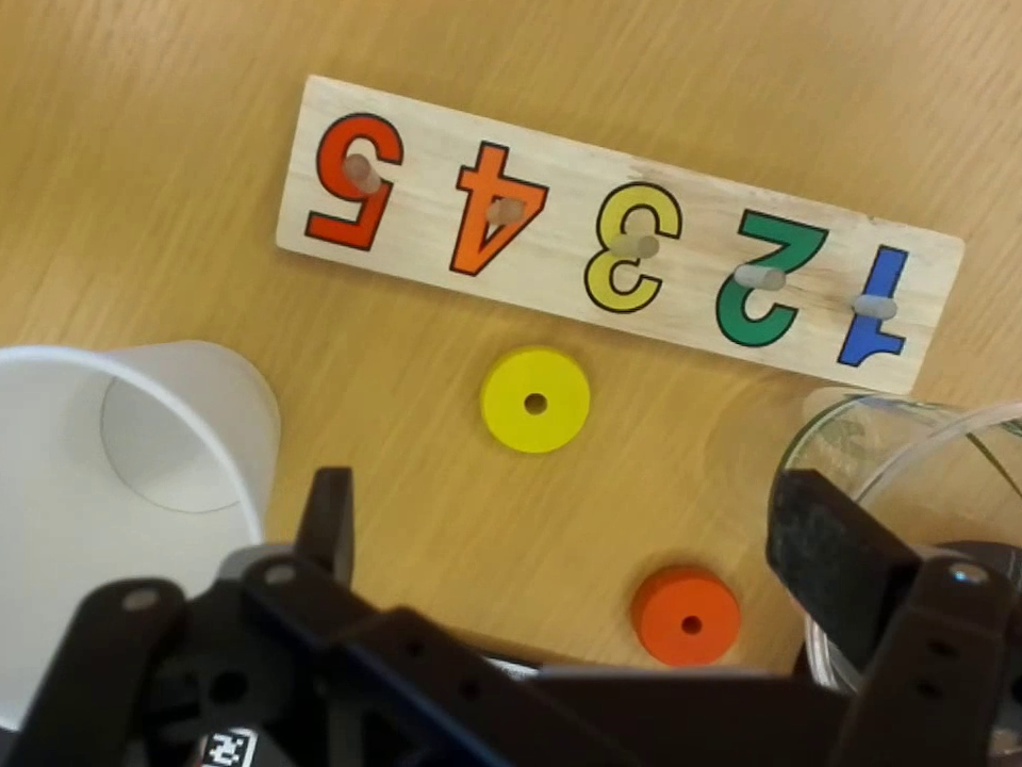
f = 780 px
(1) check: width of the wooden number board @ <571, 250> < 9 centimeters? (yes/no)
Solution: Yes.
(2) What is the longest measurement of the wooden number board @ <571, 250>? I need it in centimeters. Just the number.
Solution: 21.5
